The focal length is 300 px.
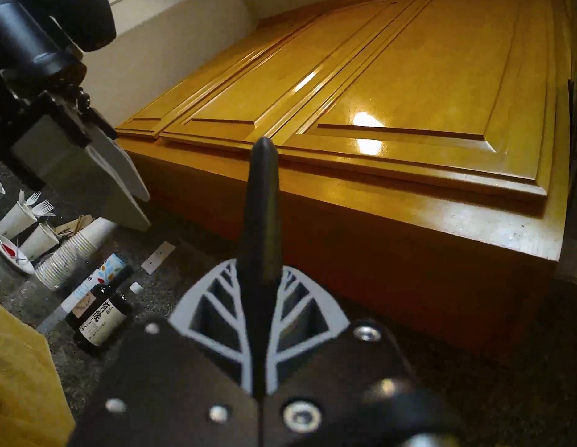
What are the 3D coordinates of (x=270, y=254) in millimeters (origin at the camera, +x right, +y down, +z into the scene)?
(-6, 12, 117)

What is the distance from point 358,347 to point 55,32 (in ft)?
0.760

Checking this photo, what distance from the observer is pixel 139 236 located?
1006 mm

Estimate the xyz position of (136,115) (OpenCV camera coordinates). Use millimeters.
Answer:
(-595, -418, 1074)

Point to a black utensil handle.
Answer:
(261,183)

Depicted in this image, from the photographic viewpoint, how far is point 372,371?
2.68 inches

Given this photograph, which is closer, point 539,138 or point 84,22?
point 84,22

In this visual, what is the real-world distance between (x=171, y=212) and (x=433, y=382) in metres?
0.909

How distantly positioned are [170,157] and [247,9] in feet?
3.901

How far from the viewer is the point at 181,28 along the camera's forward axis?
1.168 m

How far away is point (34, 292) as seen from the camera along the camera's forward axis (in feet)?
2.217

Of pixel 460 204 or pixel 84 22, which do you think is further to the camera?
pixel 460 204

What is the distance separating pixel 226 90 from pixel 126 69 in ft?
1.790

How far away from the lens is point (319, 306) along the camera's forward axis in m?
0.095

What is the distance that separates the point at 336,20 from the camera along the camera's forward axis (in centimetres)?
97.0

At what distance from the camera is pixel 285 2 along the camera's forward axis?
130.3cm

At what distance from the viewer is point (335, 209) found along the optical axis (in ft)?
1.310
